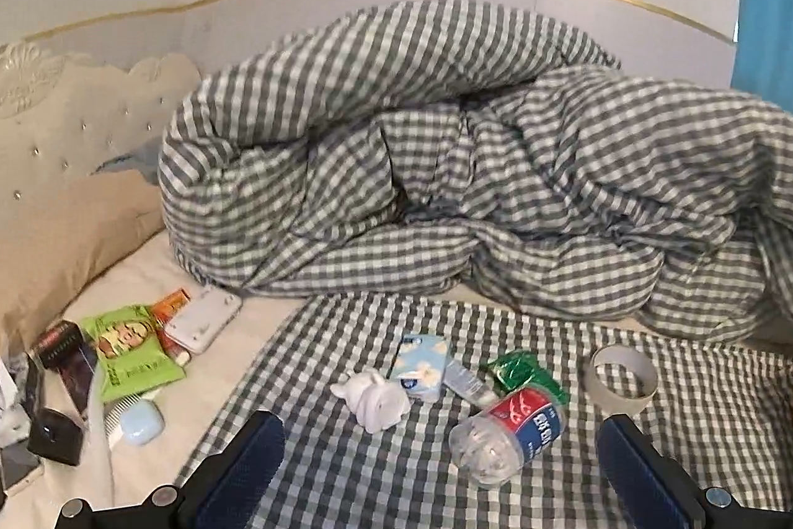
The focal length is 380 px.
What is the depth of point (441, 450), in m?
0.323
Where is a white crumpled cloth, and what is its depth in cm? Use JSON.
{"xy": [376, 402], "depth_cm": 32.5}
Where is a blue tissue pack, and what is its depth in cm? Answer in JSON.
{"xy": [422, 368], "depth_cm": 37.9}
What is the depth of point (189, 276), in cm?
50.4
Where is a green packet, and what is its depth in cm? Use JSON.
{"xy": [520, 373], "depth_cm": 38.1}
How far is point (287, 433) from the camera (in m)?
0.318
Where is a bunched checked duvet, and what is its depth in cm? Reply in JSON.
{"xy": [486, 162], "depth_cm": 42.8}
